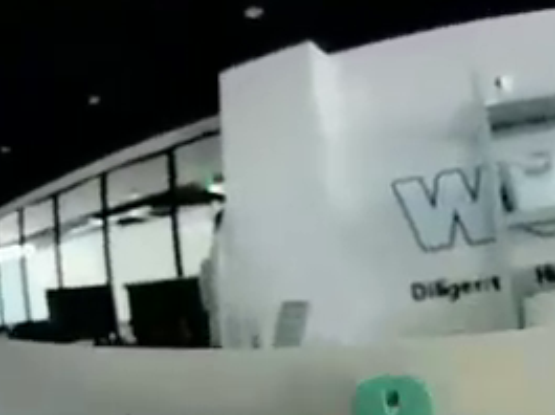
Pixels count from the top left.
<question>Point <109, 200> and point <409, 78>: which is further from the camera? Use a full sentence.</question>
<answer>Between point <409, 78> and point <109, 200>, the one that lies farther from the camera is point <109, 200>.</answer>
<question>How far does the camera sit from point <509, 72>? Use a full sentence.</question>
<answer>Point <509, 72> sits 231 centimetres from the camera.</answer>
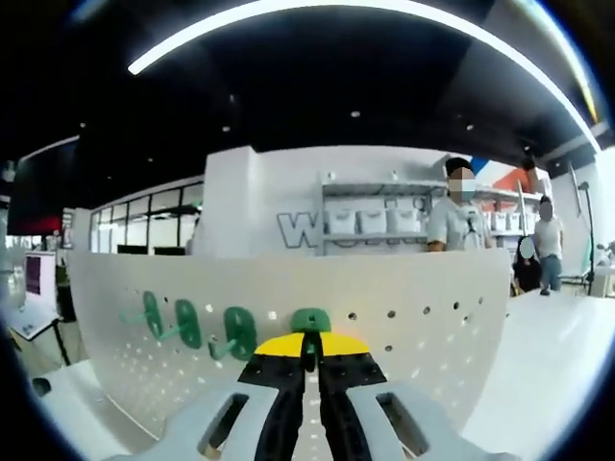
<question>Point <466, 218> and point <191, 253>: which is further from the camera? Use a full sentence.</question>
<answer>Between point <191, 253> and point <466, 218>, the one that lies farther from the camera is point <191, 253>.</answer>
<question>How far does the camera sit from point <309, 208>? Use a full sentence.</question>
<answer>Point <309, 208> sits 265 centimetres from the camera.</answer>
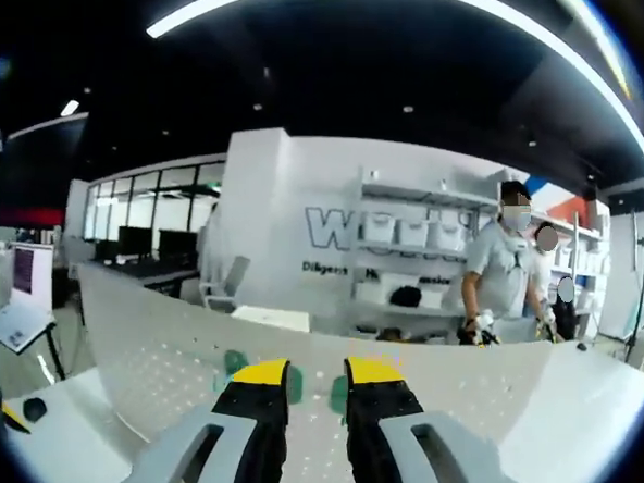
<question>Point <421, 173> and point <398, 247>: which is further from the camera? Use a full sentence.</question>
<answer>Between point <398, 247> and point <421, 173>, the one that lies farther from the camera is point <421, 173>.</answer>
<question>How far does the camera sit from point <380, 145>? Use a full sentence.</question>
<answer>Point <380, 145> sits 259 centimetres from the camera.</answer>
